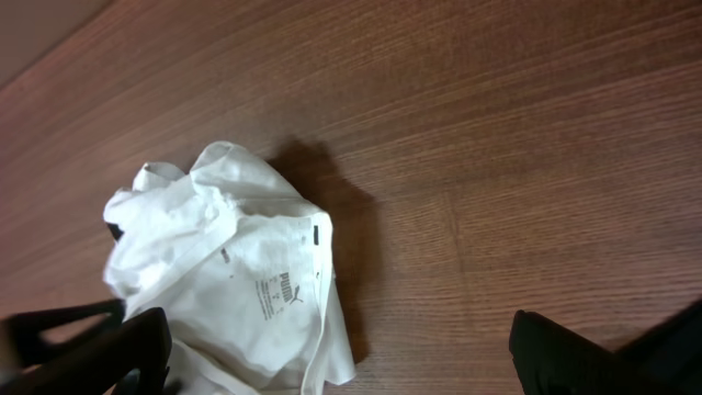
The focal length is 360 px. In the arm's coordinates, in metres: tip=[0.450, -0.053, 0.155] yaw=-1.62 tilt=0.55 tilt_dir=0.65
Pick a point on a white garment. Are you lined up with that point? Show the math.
White garment: pixel (221, 258)
Where the gripper would land: (436, 243)
Error right in the image ≈ -0.144 m
Error up in the image ≈ -0.013 m
Image right, in the arm's axes = (cos(yaw), sin(yaw)) = (cos(-1.62), sin(-1.62)) = (-0.049, -0.999)
Image up, in the arm's axes = (-sin(yaw), cos(yaw)) = (0.999, -0.049)
Move = error right · image right + error up · image up = -0.144 · (-0.049, -0.999) + (-0.013) · (0.999, -0.049) = (-0.006, 0.144) m
New position = tip + move = (0.450, -0.053) + (-0.006, 0.144) = (0.444, 0.091) m
Length of the move = √((-0.006)² + 0.144²) = 0.144 m
Lined up (within 0.02 m)? 0.144 ≥ 0.02, so no
